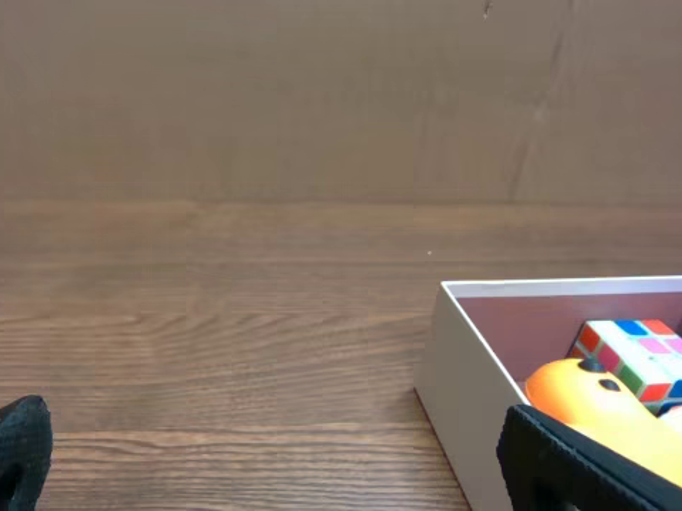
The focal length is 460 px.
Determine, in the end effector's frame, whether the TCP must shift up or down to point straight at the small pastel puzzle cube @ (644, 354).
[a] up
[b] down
[b]
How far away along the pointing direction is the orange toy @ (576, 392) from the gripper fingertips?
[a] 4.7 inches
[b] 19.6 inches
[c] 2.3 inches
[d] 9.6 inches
[a]
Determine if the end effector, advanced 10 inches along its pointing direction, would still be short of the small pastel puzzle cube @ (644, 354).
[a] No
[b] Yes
[a]
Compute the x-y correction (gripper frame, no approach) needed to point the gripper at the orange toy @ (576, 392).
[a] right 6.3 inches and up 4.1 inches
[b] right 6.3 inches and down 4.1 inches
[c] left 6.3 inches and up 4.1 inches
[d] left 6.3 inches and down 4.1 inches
[b]
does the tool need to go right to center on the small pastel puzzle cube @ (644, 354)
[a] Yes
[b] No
[a]
